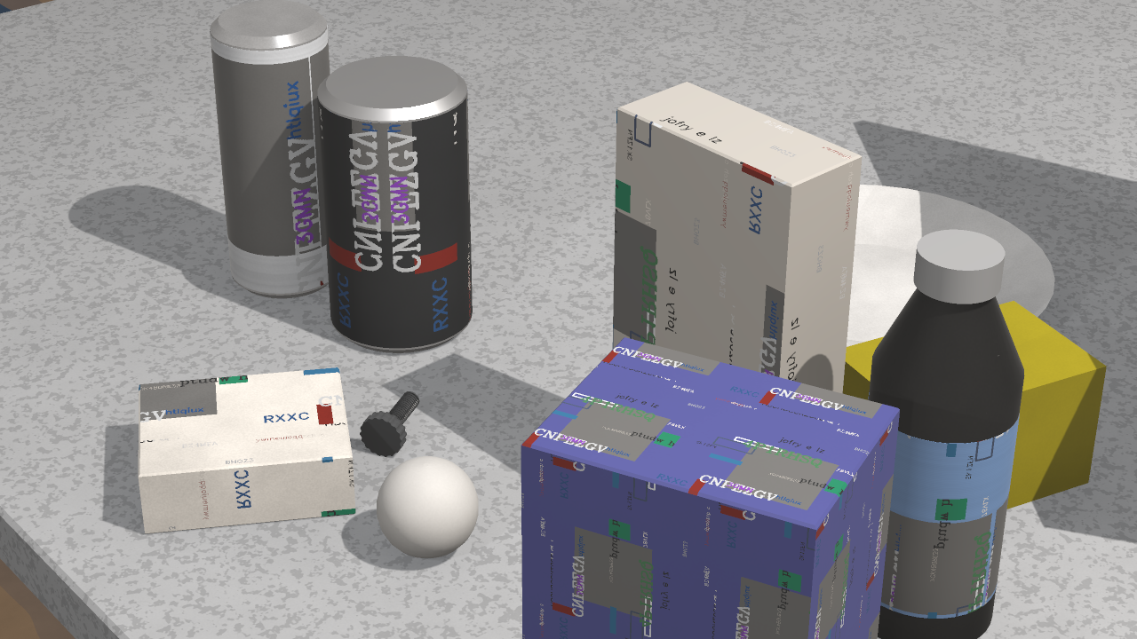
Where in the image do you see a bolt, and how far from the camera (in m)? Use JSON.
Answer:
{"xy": [388, 427], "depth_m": 0.875}

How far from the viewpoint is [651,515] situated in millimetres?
583

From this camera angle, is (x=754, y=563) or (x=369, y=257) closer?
(x=754, y=563)

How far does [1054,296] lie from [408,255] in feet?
1.032

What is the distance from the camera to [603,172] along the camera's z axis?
1120 mm

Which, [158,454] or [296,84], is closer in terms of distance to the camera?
[158,454]

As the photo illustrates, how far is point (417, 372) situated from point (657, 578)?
36.6 centimetres

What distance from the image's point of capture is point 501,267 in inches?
40.47

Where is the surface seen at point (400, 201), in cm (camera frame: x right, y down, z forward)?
(-7.3, -5.2, 91.4)

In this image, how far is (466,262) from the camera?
0.955 m

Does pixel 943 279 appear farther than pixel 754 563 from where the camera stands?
Yes

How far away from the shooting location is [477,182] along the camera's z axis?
110.9 centimetres

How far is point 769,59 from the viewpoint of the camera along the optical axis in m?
1.254

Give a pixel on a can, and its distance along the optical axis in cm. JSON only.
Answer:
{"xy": [272, 144], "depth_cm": 95.5}

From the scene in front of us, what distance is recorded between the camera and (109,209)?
3.543 ft

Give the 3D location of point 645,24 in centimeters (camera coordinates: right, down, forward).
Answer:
(4.8, -18.3, 130.1)

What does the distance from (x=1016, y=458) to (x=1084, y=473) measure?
0.042 metres

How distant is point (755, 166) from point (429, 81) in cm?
22.4

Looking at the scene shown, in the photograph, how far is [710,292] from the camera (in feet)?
2.572
